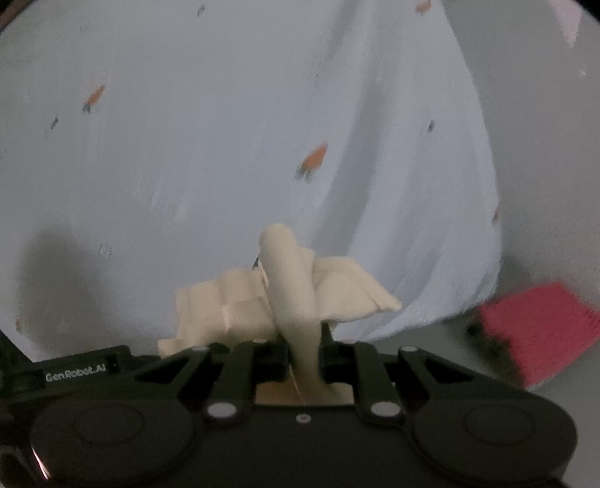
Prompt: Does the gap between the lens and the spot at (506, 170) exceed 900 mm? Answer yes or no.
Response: no

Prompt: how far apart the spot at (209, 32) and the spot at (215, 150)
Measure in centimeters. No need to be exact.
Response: about 27 cm

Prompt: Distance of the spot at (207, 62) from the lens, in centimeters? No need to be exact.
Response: about 42 cm

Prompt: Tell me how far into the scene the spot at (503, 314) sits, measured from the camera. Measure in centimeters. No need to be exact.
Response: about 46 cm

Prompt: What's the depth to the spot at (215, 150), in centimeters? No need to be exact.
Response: about 46 cm

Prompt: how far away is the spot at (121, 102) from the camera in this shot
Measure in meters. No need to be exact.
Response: about 0.40 m

